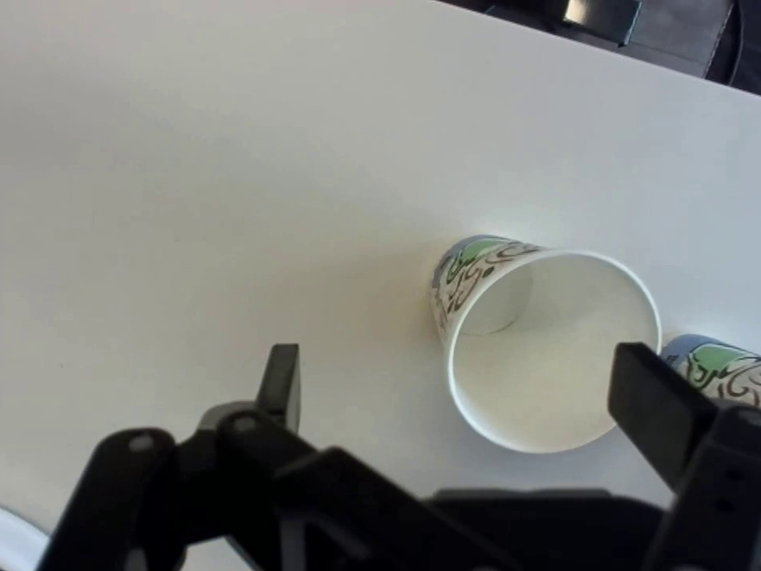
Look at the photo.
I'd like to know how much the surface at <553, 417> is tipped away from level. 89 degrees.
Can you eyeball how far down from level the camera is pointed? 74 degrees.
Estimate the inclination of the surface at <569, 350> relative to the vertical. 1 degree.
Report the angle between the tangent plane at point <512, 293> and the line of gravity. 87 degrees.
